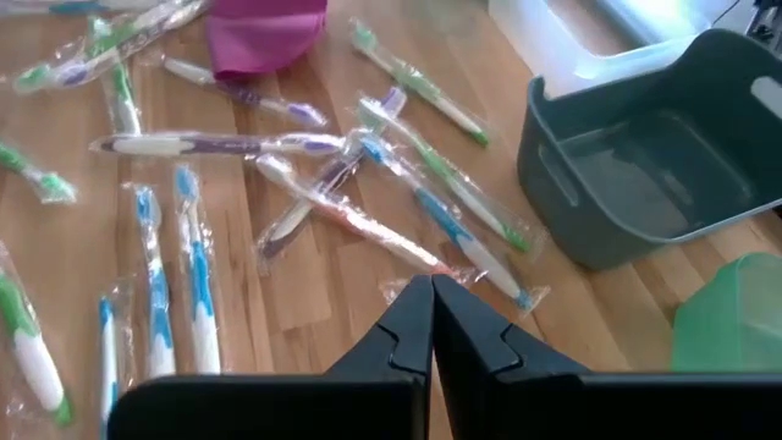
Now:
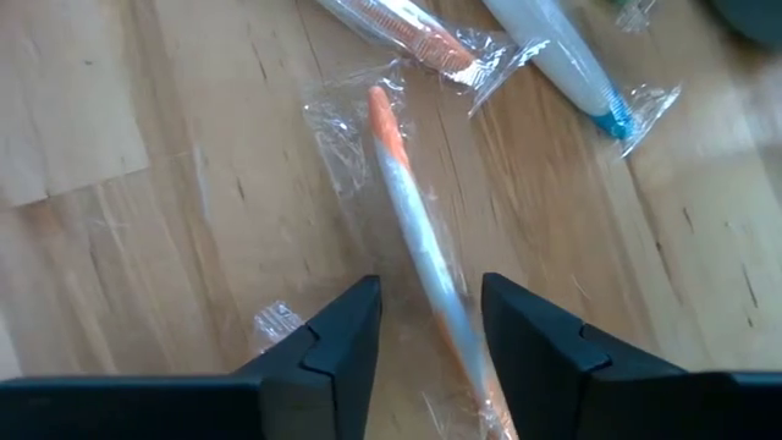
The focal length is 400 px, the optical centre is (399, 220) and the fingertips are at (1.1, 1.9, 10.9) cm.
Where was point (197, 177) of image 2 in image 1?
[349, 322]
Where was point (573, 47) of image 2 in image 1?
[504, 270]
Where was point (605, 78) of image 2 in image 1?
[516, 283]
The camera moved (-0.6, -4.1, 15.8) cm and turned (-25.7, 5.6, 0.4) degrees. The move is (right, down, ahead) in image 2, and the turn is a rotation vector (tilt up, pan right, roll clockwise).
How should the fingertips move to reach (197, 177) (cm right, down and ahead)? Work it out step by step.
In image 1: (349, 322)
Lens distortion: small
With the camera's turn undone = (349, 322) rotated by (25.7, -5.6, -0.4) degrees = (309, 140)
Shift in x = 309 - 197 = 112 px
Pixels from centre = 309 - 399 = -90 px
Depth = (focal length * move right - pixels from centre * move ahead) / shift = (400 * (-0.6) - (-90) * 15.8) / 112 = (-240 - (-1422)) / 112 = 1182 / 112 = 10.6 cm
Right of the camera = (x - centre x) * depth / focal length = (197 - 399) * 10.6 / 400 = -5.4 cm
Down from the camera = (y - centre y) * depth / focal length = (177 - 220) * 10.6 / 400 = -1.1 cm
From the fingertips = (right, down, depth) - fingertips = (-5.4, -1.1, 10.6) - (1.1, 1.9, 10.9) = (-6.5, -3.0, -0.3) cm
Between the fingers? no
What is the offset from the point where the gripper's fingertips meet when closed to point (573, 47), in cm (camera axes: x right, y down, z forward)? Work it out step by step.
In image 1: (504, 270)
Lens distortion: small
With the camera's turn undone = (504, 270) rotated by (25.7, -5.6, -0.4) degrees = (466, 86)
Shift in x = 466 - 573 = -107 px
Pixels from centre = 466 - 399 = 67 px
Depth = (focal length * move right - pixels from centre * move ahead) / shift = (400 * (-0.6) - 67 * 15.8) / (-107) = (-240 - 1058.6) / (-107) = -1298.6 / (-107) = 12.1 cm
Right of the camera = (x - centre x) * depth / focal length = (573 - 399) * 12.1 / 400 = 5.3 cm
Down from the camera = (y - centre y) * depth / focal length = (47 - 220) * 12.1 / 400 = -5.2 cm
From the fingertips = (right, down, depth) - fingertips = (5.3, -5.2, 12.1) - (1.1, 1.9, 10.9) = (4.2, -7.1, 1.2) cm
Between the fingers? no
